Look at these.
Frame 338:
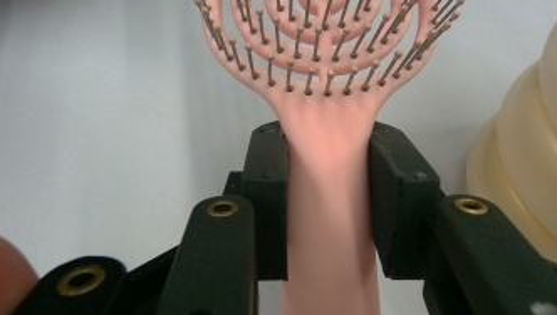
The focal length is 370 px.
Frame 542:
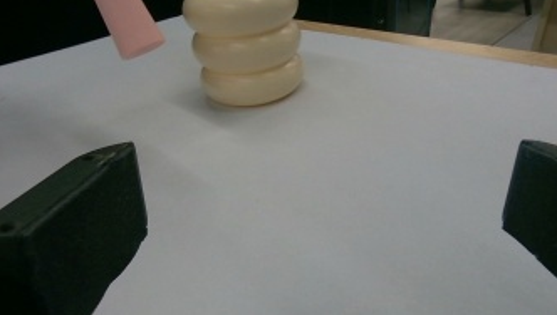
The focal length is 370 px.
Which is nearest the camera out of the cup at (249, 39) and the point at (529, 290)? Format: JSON {"answer": "point at (529, 290)"}
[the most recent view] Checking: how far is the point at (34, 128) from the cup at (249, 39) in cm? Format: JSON {"answer_cm": 22.8}
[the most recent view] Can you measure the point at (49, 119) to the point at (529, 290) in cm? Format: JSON {"answer_cm": 41.8}
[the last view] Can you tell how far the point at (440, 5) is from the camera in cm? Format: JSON {"answer_cm": 329.7}
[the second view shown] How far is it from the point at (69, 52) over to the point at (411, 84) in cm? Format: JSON {"answer_cm": 51.9}
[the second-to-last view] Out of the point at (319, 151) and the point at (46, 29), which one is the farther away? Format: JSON {"answer": "point at (46, 29)"}
